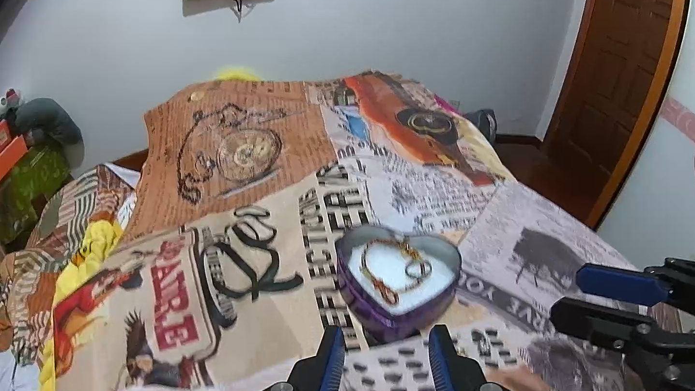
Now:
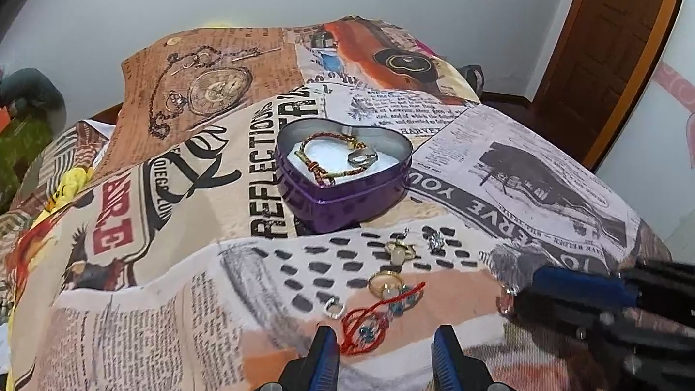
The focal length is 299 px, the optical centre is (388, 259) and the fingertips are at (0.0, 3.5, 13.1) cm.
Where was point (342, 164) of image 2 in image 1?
[401, 276]
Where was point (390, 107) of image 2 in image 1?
[428, 195]
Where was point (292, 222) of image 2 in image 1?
[361, 333]
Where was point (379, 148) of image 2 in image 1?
[428, 252]
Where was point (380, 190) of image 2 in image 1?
[438, 304]
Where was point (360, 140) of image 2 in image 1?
[411, 246]
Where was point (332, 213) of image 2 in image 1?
[399, 330]
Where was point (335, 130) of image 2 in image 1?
[388, 236]
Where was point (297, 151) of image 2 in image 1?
[360, 266]
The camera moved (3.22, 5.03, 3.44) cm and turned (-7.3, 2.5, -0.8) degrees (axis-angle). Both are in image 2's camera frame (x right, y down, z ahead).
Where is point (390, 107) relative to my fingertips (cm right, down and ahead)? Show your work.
Same point in image 1: (428, 195)
Lens distortion: too large to triangulate
Estimated depth ≈ 30.0 cm
Right of the camera ≈ 0.2 cm
Down from the camera ≈ -16.8 cm
Offset = (right, down, depth) - fingertips = (0.2, -16.8, 30.0) - (0.0, 3.5, 13.1) = (0.2, -20.3, 16.9) cm
Would closing now pinch that exact spot? no
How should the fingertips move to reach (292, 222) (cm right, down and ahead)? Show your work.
Same point in image 1: (361, 333)
Lens distortion: small
Without the rotation = (361, 333) rotated by (7.3, -2.5, 0.8) degrees = (348, 293)
Shift in y = 293 - 222 = 71 px
Pixels from centre = 293 - 259 = 34 px
Depth = (focal length * move down - pixels from centre * move ahead) / shift = (299 * 5.03 - 34 * 3.44) / 71 = (1503.97 - 116.96) / 71 = 1387.01 / 71 = 19.5 cm
Right of the camera ≈ -6.5 cm
Down from the camera ≈ -2.5 cm
Offset = (right, down, depth) - fingertips = (-6.5, -2.5, 19.5) - (0.0, 3.5, 13.1) = (-6.5, -6.0, 6.4) cm
Would closing now pinch that exact spot? no
